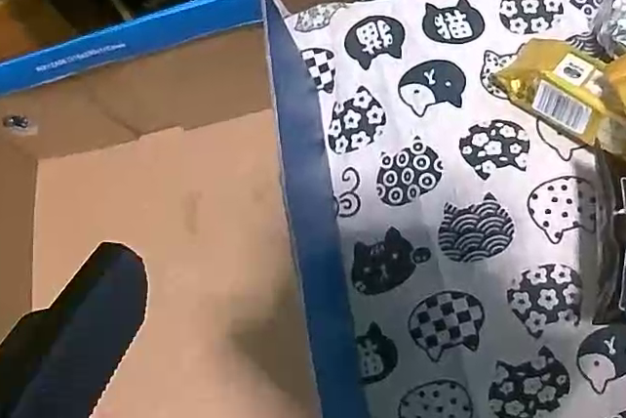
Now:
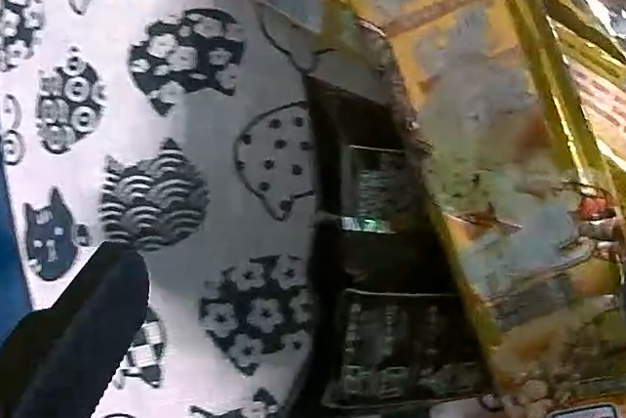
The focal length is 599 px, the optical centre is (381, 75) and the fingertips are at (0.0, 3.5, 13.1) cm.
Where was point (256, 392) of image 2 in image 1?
[541, 349]
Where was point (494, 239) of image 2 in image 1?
out of view
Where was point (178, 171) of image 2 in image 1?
[495, 212]
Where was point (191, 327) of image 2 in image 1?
[502, 308]
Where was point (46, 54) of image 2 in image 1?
[388, 141]
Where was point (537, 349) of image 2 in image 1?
out of view
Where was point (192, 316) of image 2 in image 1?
[503, 301]
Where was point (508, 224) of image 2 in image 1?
out of view
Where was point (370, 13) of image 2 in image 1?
out of view
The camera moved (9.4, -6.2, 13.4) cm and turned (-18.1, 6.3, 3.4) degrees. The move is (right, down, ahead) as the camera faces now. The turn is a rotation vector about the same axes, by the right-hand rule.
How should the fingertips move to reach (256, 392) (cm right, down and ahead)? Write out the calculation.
Match in image 1: (541, 349)
Lens distortion: large, but it mostly cancels out here
With the camera's turn undone = (541, 349) rotated by (18.1, -6.3, -3.4) degrees = (471, 133)
Shift in y = 133 - 392 = -259 px
Pixels from centre = 133 - 75 = 58 px
Depth = (focal length * move down - pixels from centre * move ahead) / shift = (599 * (-6.2) - 58 * 13.4) / (-259) = (-3713.8 - 777.2) / (-259) = -4491 / (-259) = 17.3 cm
Right of the camera ≈ -4.1 cm
Down from the camera ≈ 10.3 cm
Offset = (right, down, depth) - fingertips = (-4.1, 10.3, 17.3) - (0.0, 3.5, 13.1) = (-4.1, 6.8, 4.2) cm
Is that point where the fingertips would close? no
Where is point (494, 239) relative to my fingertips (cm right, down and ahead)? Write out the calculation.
Match in image 1: out of view, so can't triangulate
Depth by eye ≈ 12.8 cm
Right of the camera = (x - centre x) * depth / focal length = (494 - 381) * 12.8 / 599 = 2.4 cm
Down from the camera = (y - centre y) * depth / focal length = (239 - 75) * 12.8 / 599 = 3.5 cm
Offset = (right, down, depth) - fingertips = (2.4, 3.5, 12.8) - (0.0, 3.5, 13.1) = (2.4, 0.0, -0.3) cm
Is that point where the fingertips would close? maybe
